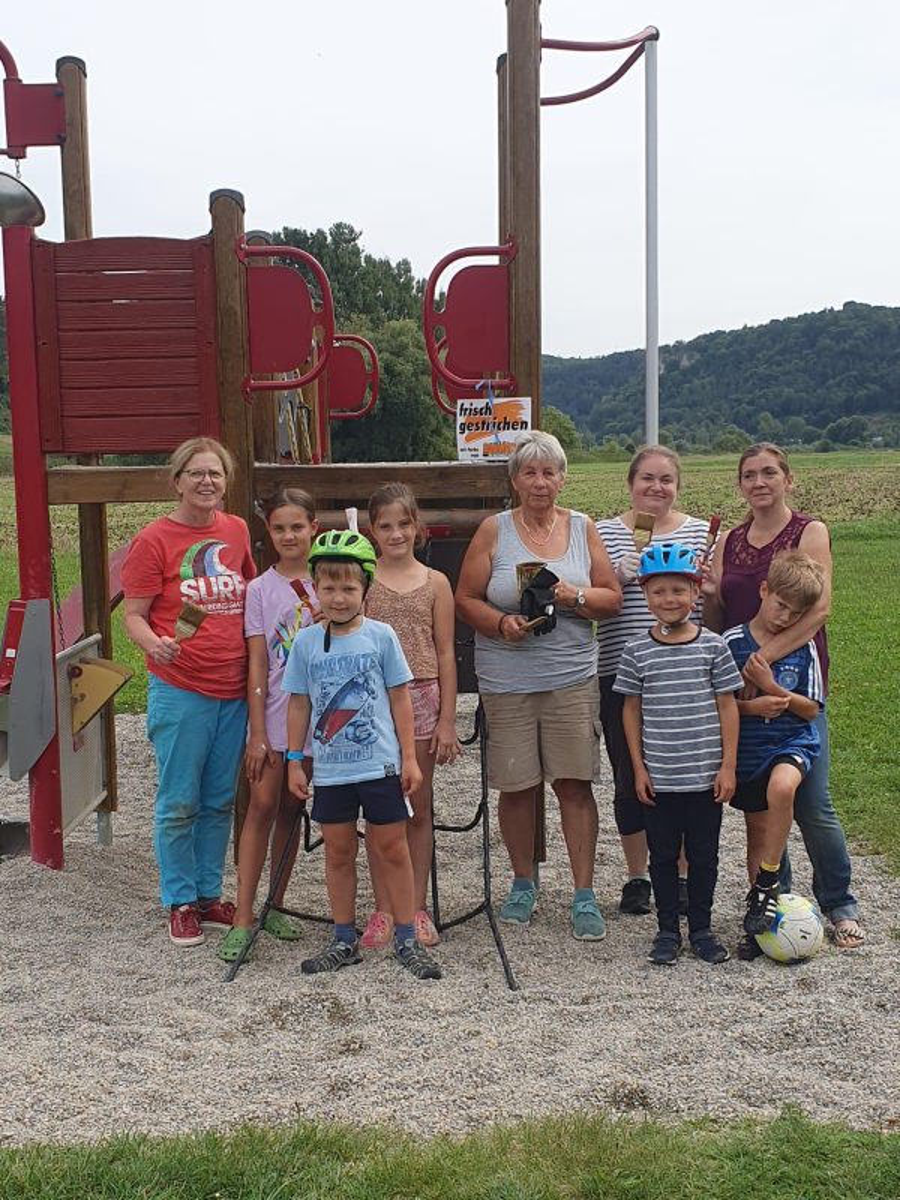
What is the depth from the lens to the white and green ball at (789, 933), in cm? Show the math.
Edge pixels: (789, 893), (789, 964)
Real size parallel to the image plane ~ 24.7 cm
Size in pixels = 964 - 893 = 71 px
Focal length ~ 1270 px
Depth = focal length * real size / size in pixels = 1270 * 24.7 / 71 = 441.8 cm
